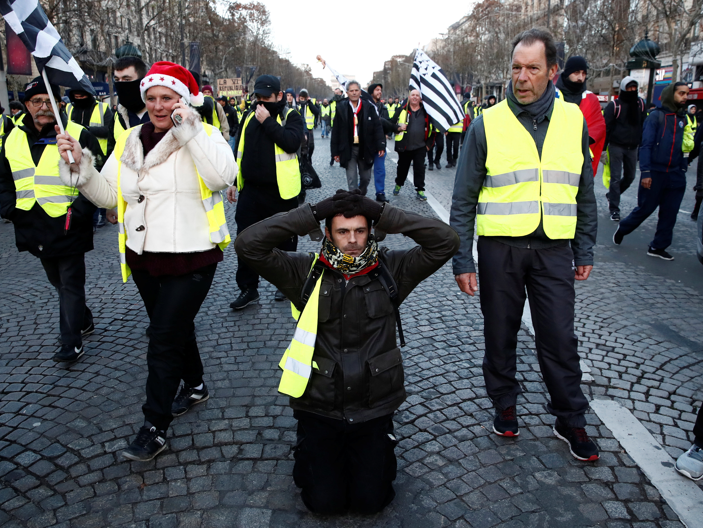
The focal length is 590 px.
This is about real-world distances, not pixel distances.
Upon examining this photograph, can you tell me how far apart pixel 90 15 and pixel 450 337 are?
24.1 meters

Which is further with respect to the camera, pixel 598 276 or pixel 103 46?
pixel 103 46

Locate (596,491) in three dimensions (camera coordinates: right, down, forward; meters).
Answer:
(1.14, 1.06, 2.78)

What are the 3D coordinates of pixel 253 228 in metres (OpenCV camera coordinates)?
(-0.44, -0.16, 2.65)

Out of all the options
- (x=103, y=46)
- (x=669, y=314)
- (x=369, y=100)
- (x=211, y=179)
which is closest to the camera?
(x=211, y=179)

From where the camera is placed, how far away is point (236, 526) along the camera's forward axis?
8.47 ft

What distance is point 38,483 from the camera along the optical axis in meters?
2.89

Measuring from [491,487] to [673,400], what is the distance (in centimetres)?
154

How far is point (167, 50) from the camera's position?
1666 inches

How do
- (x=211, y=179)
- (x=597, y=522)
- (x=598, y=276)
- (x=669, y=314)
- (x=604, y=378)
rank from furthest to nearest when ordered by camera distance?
(x=598, y=276) > (x=669, y=314) > (x=604, y=378) > (x=211, y=179) > (x=597, y=522)

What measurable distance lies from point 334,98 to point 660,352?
59.4ft

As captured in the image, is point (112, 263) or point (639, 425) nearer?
point (639, 425)

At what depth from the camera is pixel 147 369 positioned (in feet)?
12.7

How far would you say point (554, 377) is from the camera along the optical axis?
3.11 m

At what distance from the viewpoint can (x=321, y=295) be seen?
2.65 m

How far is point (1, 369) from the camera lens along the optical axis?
4.18 metres

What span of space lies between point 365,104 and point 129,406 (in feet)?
24.2

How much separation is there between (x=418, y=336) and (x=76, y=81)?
2982 mm

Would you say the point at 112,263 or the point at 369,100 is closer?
the point at 112,263

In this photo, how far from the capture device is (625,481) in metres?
2.86

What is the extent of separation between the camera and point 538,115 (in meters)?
3.04

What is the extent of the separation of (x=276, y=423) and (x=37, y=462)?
127 centimetres

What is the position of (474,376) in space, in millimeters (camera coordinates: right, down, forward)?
(824, 758, 3990)
